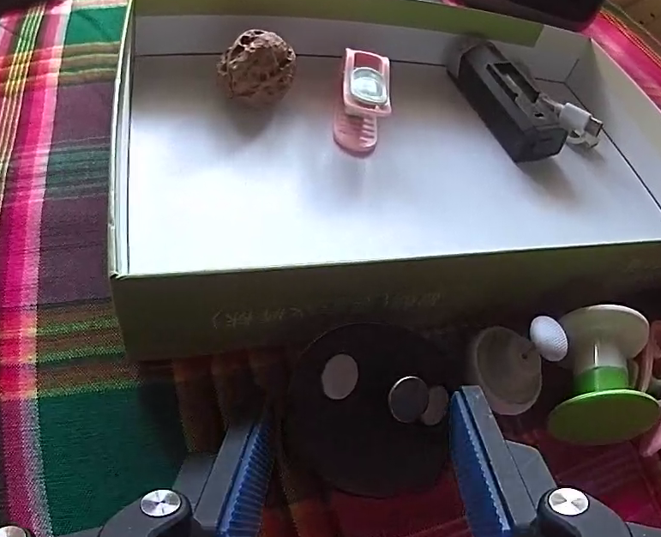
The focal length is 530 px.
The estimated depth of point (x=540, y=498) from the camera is 77mm.
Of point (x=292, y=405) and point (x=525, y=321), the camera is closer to point (x=292, y=405).
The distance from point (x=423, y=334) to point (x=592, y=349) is 49mm.
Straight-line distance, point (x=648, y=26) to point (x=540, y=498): 808mm.
